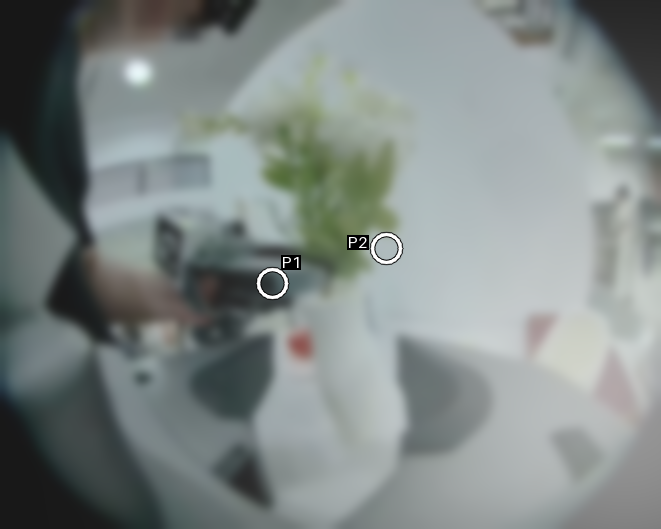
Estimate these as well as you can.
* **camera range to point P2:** 18.0 inches
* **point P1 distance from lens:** 4.9 inches
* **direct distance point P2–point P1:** 15.7 inches
